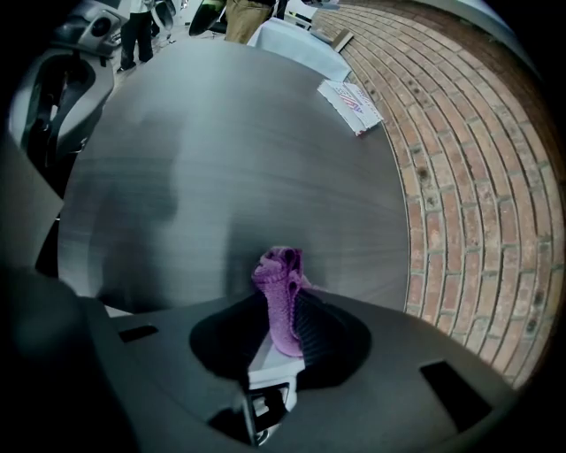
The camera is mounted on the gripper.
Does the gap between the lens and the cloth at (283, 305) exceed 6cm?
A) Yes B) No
A)

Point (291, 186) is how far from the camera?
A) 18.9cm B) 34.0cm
A)

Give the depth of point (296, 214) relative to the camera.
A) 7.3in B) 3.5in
A)

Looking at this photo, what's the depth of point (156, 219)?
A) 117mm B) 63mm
A)

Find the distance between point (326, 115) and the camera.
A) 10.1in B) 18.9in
A)

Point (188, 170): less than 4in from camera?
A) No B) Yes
A)

